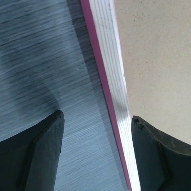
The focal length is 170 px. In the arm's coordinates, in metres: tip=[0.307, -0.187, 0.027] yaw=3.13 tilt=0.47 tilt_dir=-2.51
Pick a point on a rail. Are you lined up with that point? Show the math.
Rail: pixel (112, 71)
Where the gripper would land: (91, 105)
Offset right in the picture ≈ 0.014 m
Offset up in the picture ≈ 0.038 m
Picture right, in the arm's axes = (cos(yaw), sin(yaw)) = (cos(3.13), sin(3.13)) = (-1.000, 0.012)
Picture up, in the arm's axes = (-sin(yaw), cos(yaw)) = (-0.012, -1.000)
Move = offset right × picture right + offset up × picture up = 0.014 × (-1.000, 0.012) + 0.038 × (-0.012, -1.000) = (-0.014, -0.038) m
Goal = tip + move = (0.307, -0.187) + (-0.014, -0.038) = (0.293, -0.225) m
Length of the move = √((-0.014)² + (-0.038)²) = 0.040 m
Lined up (within 0.02 m)? 0.040 ≥ 0.02, so no
